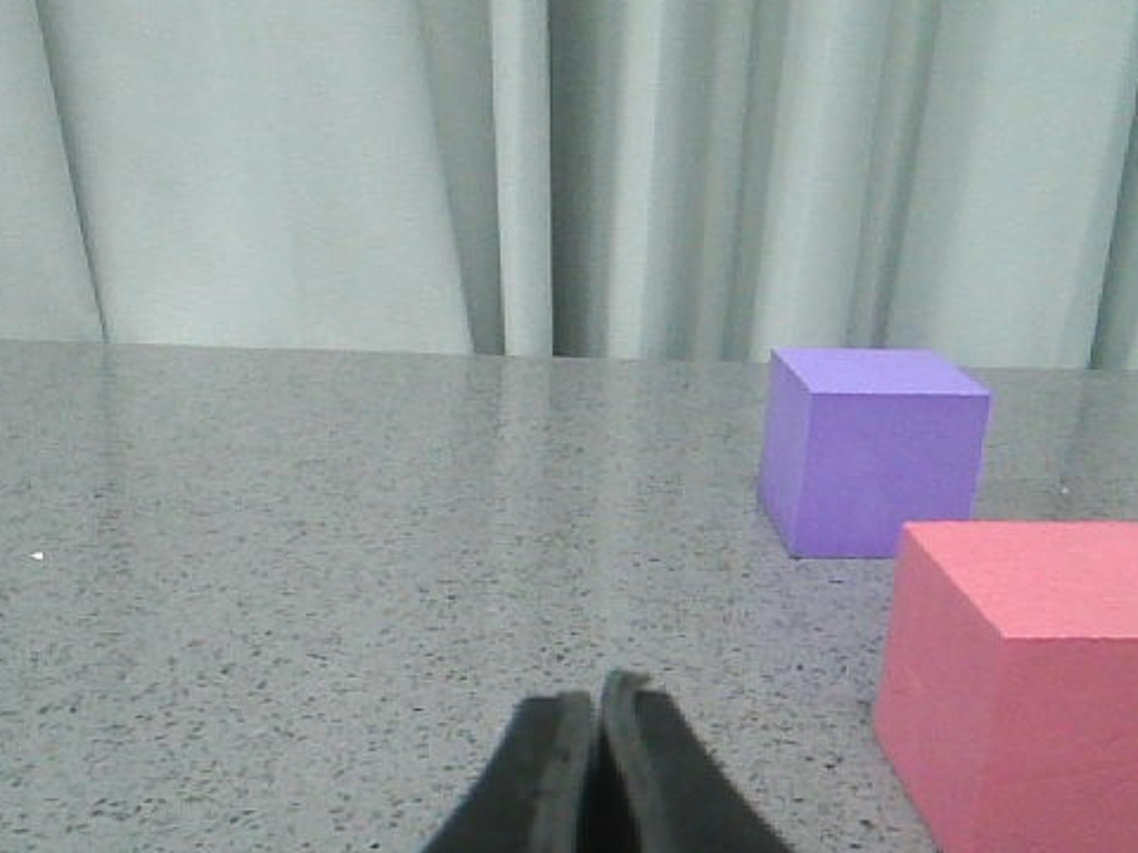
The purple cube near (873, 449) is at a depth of 38.8cm.
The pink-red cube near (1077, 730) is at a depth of 23.4cm.
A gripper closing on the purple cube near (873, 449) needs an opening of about 8.1cm.
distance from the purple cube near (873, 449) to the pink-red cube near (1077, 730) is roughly 16.7cm
